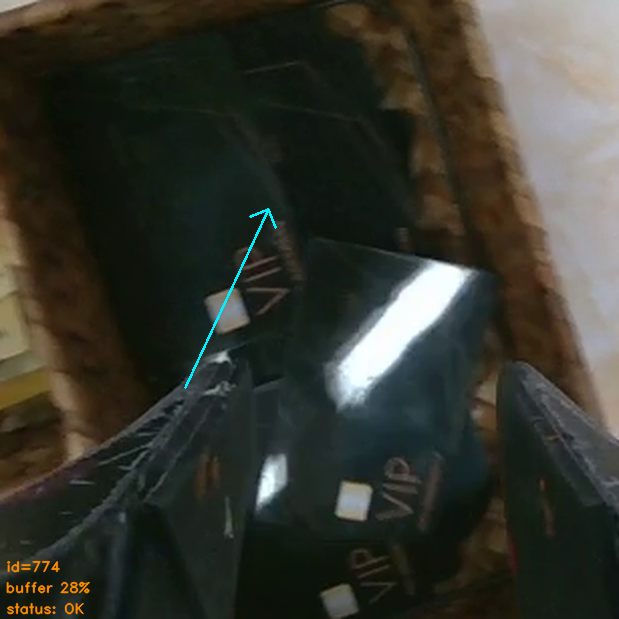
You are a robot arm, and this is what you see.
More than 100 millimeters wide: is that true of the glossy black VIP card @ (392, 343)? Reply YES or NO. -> NO
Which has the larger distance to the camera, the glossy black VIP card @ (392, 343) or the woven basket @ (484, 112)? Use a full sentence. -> Given the glossy black VIP card @ (392, 343) and the woven basket @ (484, 112), the farther one from the lens is the glossy black VIP card.
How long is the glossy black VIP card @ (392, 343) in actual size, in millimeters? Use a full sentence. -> The true length of the glossy black VIP card @ (392, 343), not its pixel size, is 81 millimeters.
